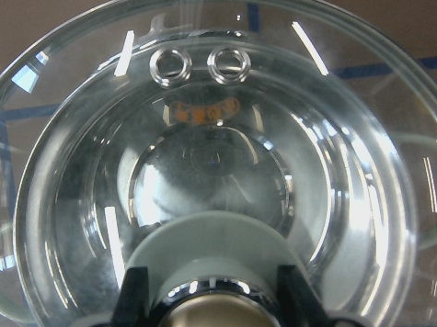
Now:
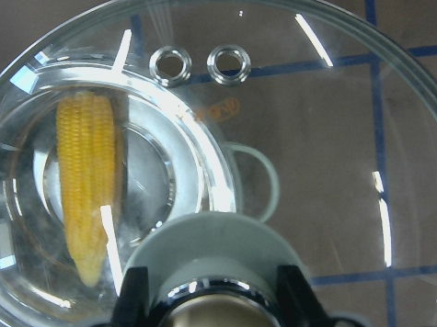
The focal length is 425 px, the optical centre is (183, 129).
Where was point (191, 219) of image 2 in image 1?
moved
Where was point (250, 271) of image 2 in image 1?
moved
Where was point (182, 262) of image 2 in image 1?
moved
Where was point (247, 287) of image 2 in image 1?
moved
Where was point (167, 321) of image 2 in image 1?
moved
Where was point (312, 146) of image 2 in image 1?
out of view
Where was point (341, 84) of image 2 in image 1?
out of view
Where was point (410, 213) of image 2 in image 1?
out of view
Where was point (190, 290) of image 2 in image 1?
moved
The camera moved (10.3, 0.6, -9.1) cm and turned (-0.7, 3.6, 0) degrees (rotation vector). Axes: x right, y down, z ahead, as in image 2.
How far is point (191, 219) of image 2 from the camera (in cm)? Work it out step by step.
Match in image 1: it moved, so can't triangulate
Depth by eye: about 16.0 cm
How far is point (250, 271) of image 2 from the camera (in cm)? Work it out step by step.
Match in image 1: it moved, so can't triangulate
Depth by eye: about 14.9 cm
